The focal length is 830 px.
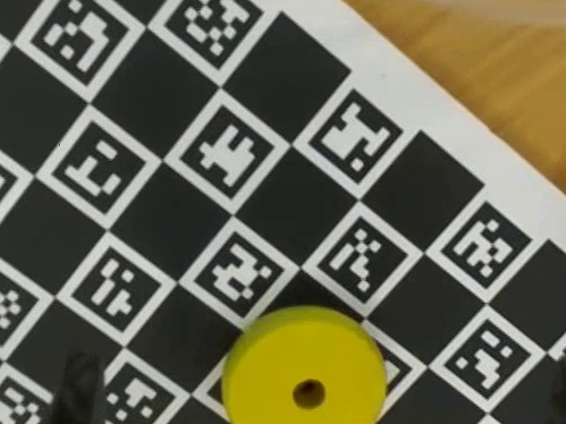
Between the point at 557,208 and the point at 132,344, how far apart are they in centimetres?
10.1

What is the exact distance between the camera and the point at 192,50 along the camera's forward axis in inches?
6.97

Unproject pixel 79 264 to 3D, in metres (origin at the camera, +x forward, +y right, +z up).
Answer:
(0.183, -0.046, -0.012)

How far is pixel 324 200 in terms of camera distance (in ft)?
0.619

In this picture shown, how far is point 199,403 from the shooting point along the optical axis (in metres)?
0.195

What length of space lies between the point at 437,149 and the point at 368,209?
0.064ft

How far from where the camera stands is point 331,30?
7.12 inches

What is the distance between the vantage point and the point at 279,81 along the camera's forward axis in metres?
0.181

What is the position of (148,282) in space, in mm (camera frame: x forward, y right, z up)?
(187, -31, -16)

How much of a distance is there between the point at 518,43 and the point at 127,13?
0.281ft

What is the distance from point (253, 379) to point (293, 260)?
0.093 ft

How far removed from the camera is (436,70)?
19.3 cm

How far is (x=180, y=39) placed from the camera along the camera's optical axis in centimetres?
17.6

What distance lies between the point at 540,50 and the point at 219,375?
0.102 meters

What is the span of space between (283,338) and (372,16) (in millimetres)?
73

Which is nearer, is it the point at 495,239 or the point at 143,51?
the point at 143,51

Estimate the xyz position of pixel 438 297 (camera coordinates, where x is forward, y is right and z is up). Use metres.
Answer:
(0.198, 0.035, -0.020)

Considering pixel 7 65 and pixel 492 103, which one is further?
pixel 492 103

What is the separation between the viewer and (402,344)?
7.84 inches

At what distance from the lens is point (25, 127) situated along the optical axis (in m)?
0.175
